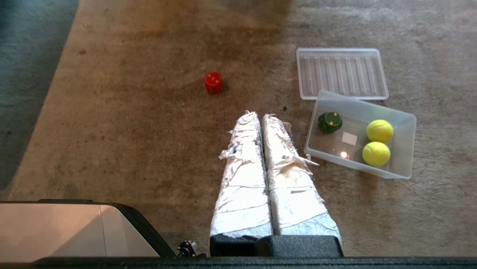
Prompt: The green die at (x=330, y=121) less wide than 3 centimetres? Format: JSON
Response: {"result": false}

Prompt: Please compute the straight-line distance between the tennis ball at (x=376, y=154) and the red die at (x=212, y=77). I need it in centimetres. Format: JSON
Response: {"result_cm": 49.8}

